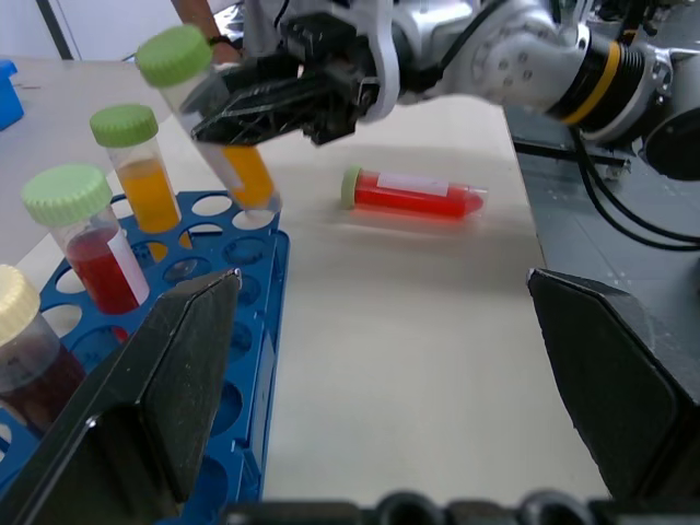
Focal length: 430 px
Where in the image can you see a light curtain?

I'd need a view that shows the light curtain, and this one doesn't.

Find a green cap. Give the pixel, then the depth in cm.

(125, 126), 22.9 centimeters

